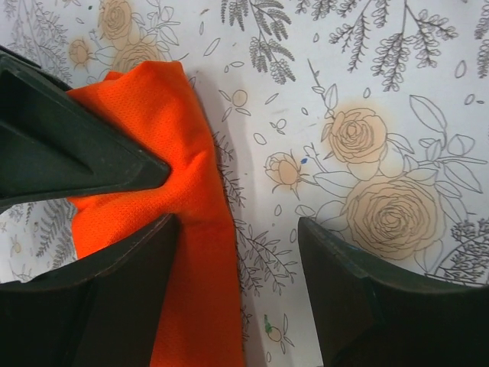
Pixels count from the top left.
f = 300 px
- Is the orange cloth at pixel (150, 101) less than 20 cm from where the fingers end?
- Yes.
